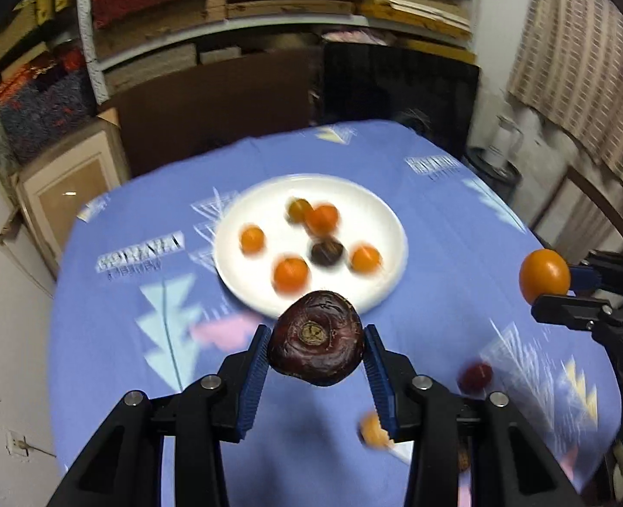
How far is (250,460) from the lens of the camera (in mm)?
198

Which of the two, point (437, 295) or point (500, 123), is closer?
point (437, 295)

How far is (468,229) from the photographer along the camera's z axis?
39.4cm

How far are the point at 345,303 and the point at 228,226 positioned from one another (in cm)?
28.7

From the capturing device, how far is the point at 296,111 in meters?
1.054

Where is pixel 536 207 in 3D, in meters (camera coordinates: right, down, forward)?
(1.299, -0.288, 1.105)

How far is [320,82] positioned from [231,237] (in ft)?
3.020

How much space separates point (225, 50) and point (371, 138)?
0.773 metres

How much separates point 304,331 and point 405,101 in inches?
52.01

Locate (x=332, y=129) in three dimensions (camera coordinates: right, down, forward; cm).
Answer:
(5.0, -31.0, 61.0)

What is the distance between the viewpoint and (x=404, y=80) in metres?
0.991

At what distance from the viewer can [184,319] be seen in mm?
295

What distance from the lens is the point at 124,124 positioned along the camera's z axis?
77.3 cm

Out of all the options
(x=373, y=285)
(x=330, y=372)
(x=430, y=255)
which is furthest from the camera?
(x=430, y=255)

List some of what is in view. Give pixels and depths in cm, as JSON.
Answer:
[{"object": "bench", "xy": [117, 372], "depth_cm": 24.1}, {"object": "white plate", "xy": [375, 207], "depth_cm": 39.0}, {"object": "dark fruit", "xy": [317, 339], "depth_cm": 10.3}]

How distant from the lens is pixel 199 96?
855 millimetres

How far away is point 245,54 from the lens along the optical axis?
855mm

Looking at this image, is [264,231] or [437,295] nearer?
[437,295]
